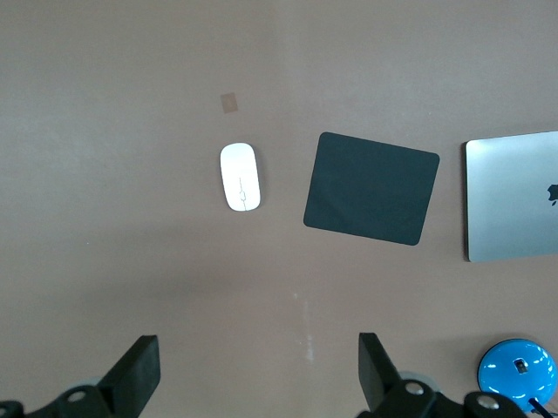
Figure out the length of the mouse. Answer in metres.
0.115 m
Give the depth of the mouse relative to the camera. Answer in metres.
0.567 m
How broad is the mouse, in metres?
0.059 m
